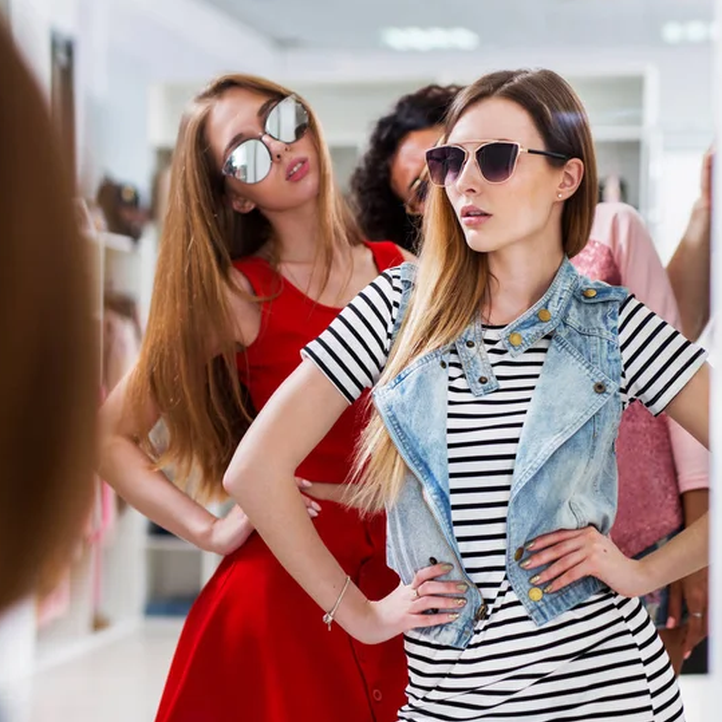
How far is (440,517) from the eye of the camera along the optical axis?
1504 millimetres

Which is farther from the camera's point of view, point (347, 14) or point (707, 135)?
point (347, 14)

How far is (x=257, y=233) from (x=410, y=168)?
1.56ft

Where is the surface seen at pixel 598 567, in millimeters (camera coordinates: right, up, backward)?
(299, -261, -1536)

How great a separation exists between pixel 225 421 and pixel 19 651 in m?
3.60

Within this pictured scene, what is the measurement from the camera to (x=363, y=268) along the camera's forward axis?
2.08m

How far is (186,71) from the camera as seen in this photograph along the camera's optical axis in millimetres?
10111

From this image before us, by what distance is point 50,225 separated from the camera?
1.75 feet

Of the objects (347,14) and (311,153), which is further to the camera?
(347,14)

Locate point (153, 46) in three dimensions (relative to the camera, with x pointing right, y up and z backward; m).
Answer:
(-1.63, 2.47, -9.53)

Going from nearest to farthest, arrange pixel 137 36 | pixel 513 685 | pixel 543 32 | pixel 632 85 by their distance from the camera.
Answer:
1. pixel 513 685
2. pixel 632 85
3. pixel 137 36
4. pixel 543 32

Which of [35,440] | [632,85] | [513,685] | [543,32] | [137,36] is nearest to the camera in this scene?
[35,440]

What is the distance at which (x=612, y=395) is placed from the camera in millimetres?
1547

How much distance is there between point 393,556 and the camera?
1.64 meters

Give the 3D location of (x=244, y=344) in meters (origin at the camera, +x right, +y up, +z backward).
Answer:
(-0.19, 0.03, -2.00)

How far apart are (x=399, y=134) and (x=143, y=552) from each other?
443 cm

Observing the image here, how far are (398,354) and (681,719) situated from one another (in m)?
0.60

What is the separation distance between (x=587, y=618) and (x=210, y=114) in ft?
3.39

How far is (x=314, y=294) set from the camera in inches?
80.3

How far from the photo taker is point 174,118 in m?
6.66

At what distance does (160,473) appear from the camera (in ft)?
7.09

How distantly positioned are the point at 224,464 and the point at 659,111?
1013 cm
